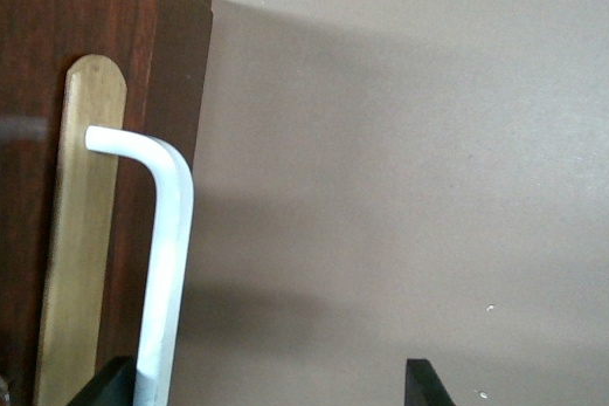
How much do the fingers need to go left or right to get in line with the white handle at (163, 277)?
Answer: 31mm left
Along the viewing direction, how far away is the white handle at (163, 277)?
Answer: approximately 137mm
